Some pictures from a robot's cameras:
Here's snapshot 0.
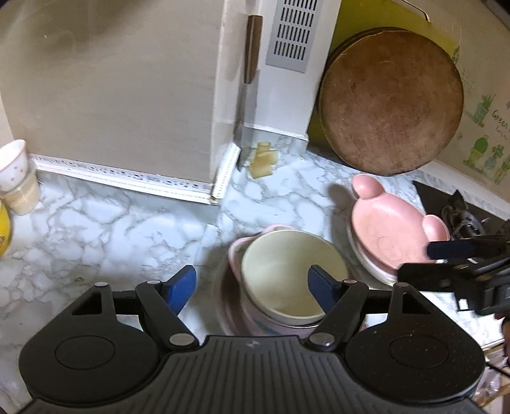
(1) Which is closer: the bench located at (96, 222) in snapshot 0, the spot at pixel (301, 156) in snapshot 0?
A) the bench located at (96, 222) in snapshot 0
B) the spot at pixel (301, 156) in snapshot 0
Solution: A
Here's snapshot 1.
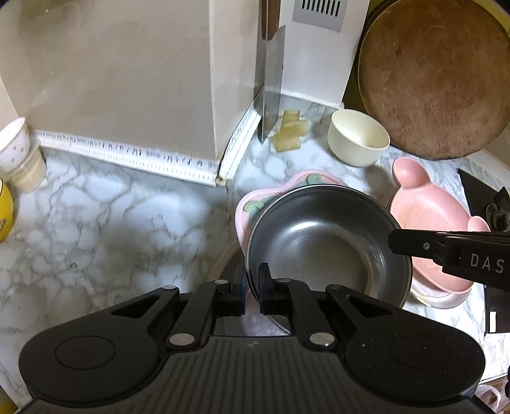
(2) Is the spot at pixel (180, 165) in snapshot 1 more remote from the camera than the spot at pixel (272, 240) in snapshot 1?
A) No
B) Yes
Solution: B
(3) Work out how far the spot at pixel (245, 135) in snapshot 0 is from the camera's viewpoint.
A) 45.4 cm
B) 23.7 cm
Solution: A
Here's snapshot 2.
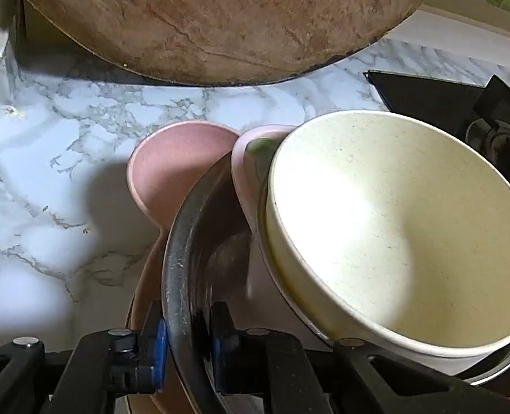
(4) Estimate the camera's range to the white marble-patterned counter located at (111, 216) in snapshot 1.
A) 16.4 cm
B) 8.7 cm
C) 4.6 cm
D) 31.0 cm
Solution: D
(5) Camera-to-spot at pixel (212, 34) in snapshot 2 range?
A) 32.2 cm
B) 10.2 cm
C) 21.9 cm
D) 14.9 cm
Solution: A
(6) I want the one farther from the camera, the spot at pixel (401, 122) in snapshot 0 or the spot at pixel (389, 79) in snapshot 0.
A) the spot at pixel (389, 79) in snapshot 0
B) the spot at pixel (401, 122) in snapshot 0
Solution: B
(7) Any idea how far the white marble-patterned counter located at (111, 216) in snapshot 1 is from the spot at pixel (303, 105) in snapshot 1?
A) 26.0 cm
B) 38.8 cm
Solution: B
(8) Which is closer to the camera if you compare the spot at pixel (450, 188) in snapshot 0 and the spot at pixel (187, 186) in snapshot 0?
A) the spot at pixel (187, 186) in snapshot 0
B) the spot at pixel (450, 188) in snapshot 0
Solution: A
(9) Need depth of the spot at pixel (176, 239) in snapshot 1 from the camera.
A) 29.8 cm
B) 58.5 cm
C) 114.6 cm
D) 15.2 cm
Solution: A
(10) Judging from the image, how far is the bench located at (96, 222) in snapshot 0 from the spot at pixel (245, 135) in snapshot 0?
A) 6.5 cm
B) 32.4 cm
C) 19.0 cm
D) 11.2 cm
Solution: B
